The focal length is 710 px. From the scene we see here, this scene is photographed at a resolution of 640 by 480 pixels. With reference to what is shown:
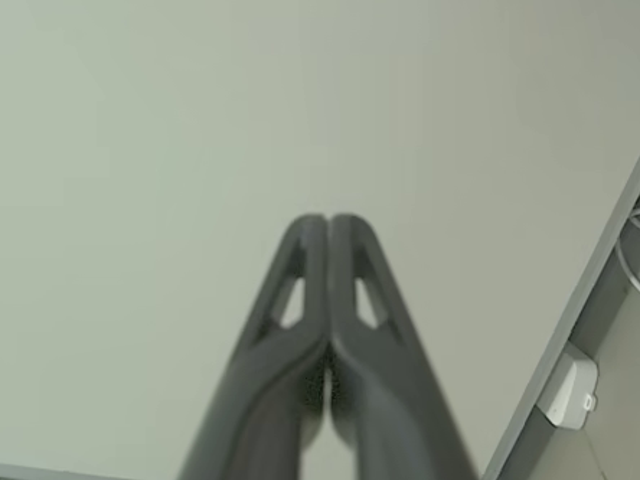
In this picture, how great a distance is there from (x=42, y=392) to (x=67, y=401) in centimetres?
3.0

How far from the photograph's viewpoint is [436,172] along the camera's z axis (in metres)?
0.721

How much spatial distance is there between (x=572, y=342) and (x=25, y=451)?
72.1 cm

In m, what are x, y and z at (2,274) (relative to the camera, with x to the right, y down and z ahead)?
(-0.338, 0.036, 0.757)

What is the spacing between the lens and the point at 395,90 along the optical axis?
26.49 inches

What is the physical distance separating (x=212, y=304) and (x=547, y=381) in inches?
16.72

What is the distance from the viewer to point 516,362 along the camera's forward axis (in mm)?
866

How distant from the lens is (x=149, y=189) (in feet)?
2.341

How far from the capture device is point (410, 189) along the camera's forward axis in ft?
2.397

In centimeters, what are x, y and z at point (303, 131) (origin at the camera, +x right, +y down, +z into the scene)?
(-1.7, -10.8, 69.0)

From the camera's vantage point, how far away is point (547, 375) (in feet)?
2.872

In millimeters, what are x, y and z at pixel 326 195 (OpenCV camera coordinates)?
(6, -47, 728)

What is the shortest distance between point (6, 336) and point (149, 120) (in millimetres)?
317

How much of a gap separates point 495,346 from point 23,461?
1.980ft

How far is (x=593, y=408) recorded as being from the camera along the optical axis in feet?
2.899

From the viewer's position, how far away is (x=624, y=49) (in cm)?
66.4

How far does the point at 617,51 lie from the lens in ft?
2.181
